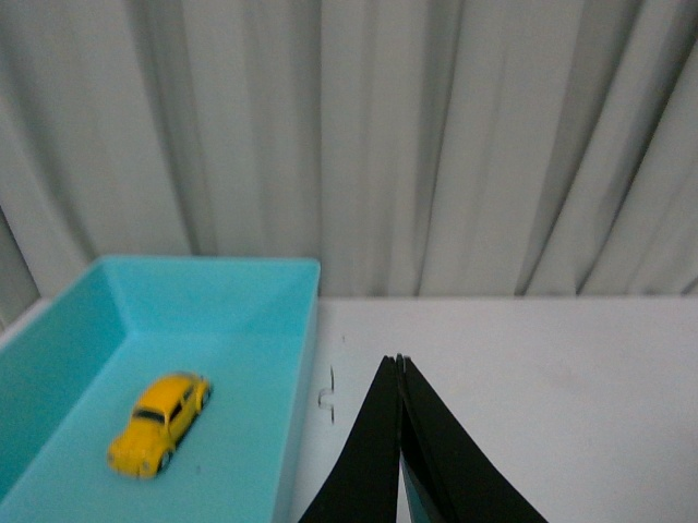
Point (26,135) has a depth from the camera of 43.7 centimeters.
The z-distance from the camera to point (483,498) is 6.0 centimeters.
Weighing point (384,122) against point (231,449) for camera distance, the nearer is point (231,449).
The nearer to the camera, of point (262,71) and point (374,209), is point (262,71).
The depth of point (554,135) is 44.9 centimeters.
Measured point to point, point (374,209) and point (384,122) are 9.9 centimeters apart.
